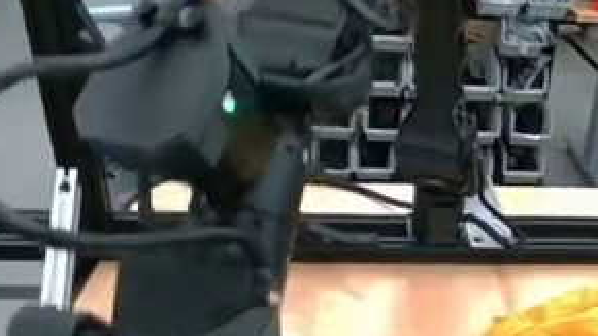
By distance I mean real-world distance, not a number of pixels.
Input: what is distance between point (48, 289) and point (225, 95)
Reply in plain English.
Output: Around 43.8 centimetres, point to point.
Input: Report the depth value at point (477, 236). Reply in plain English.
Output: 70.1 centimetres from the camera.
Input: In terms of distance from the camera, does point (256, 285) exceed point (487, 25)?
Output: Nope.
Input: is point (225, 95) closer than 10 centimetres to the camera
Output: Nope.
Input: What distance is point (126, 310) from the camera at? Reply in plain English.
Output: It's roughly 27.5 centimetres from the lens.
Input: What's the camera depth reading for point (250, 71)? Reply in plain English.
Output: It's 30.5 centimetres away.
Input: Need depth of point (48, 289) from the camera. Reply in plain English.
Output: It's about 64.4 centimetres away.
